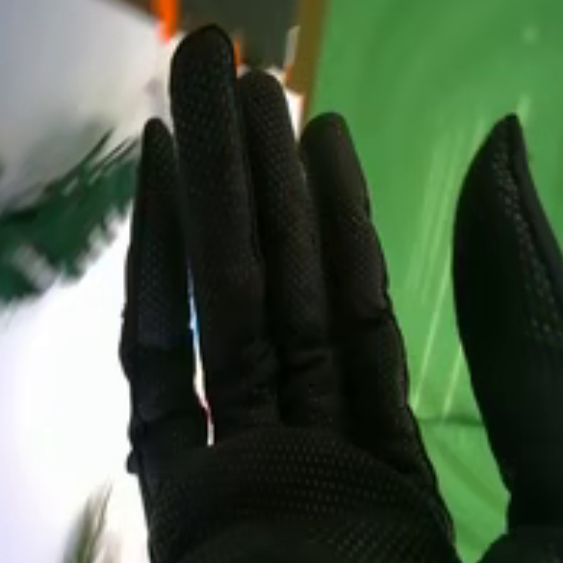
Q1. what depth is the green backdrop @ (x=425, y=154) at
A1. It's about 1.215m away.

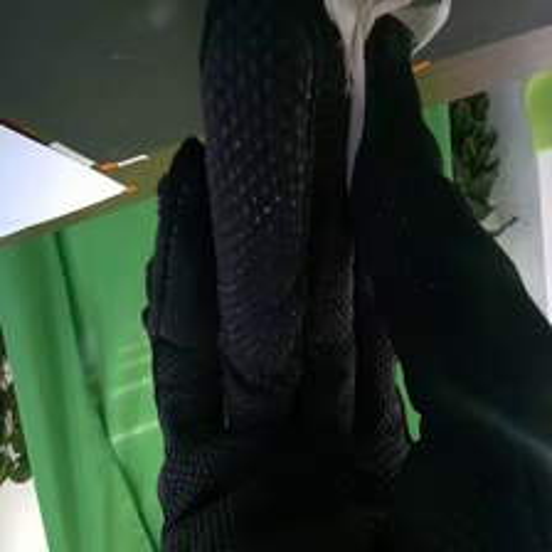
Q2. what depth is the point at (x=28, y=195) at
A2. It's about 0.219m away.

